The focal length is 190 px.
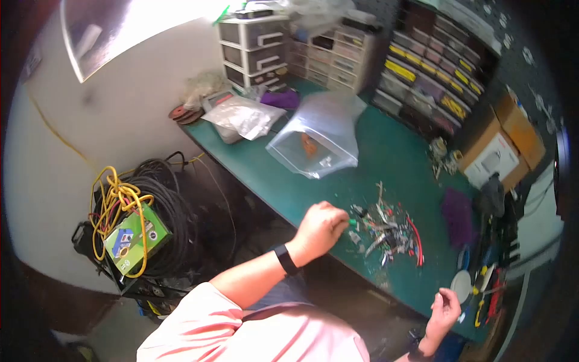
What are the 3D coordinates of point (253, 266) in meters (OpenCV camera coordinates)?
(-0.060, 0.169, 0.305)

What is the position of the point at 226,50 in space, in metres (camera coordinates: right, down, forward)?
(-0.234, -0.490, 0.589)

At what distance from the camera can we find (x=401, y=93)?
0.54 meters

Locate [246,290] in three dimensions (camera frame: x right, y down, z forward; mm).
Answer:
(-73, 214, 287)

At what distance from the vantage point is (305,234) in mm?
322

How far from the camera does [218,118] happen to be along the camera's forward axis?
0.47 metres

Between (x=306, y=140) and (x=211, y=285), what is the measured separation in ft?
1.37

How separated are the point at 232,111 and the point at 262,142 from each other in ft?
0.39

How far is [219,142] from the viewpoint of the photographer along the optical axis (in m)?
0.50

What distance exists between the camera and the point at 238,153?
1.576 feet

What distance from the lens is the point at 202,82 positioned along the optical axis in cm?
57.7

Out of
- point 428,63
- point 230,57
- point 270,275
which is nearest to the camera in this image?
point 270,275

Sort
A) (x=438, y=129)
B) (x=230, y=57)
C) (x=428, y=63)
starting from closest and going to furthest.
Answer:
1. (x=428, y=63)
2. (x=438, y=129)
3. (x=230, y=57)

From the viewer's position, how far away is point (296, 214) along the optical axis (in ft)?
1.36

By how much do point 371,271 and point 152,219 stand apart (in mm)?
506

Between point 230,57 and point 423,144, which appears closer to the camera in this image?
point 423,144

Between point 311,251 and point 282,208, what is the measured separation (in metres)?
0.14

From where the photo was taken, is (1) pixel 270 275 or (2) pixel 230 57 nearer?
(1) pixel 270 275

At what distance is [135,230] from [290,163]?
0.41 m

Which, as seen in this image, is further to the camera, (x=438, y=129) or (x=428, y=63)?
(x=438, y=129)

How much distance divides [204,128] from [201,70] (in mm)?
296

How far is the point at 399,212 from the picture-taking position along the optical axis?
0.40 m

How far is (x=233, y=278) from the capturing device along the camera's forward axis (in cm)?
29.0
